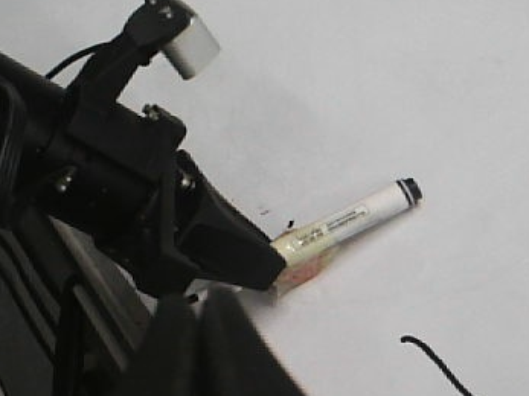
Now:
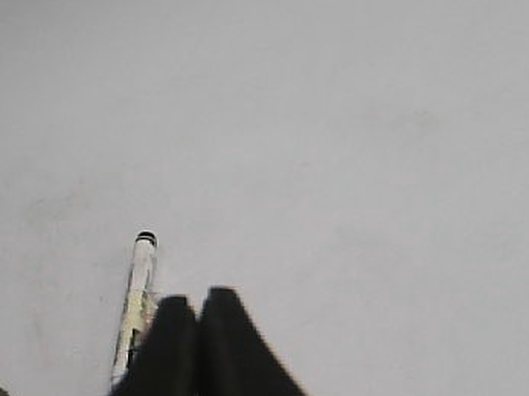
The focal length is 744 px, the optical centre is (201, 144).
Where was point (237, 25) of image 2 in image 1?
out of view
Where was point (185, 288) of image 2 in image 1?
[328, 210]
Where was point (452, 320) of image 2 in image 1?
out of view
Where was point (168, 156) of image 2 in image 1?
[320, 25]
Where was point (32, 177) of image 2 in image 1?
hidden
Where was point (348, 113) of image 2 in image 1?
out of view
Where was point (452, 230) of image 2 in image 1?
out of view
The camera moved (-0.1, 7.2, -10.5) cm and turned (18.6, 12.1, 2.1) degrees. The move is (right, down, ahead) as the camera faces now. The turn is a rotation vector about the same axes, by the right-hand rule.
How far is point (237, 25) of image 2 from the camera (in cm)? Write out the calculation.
Same point in image 1: out of view, so can't triangulate
Estimated depth ≈ 67.9 cm
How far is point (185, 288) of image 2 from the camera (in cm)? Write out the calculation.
Same point in image 1: (328, 210)
Lens distortion: small
Corrected for the turn = (328, 210) rotated by (-18.6, -12.1, -2.1) degrees = (179, 466)
Parallax in y = 466 - 288 = 178 px
Pixels from centre = 466 - 144 = 322 px
Depth = (focal length · move down - pixels from centre · move ahead) / parallax = (744 · 7.2 - 322 · (-10.5)) / 178 = (5356.8 - (-3381)) / 178 = 8737.8 / 178 = 49.1 cm
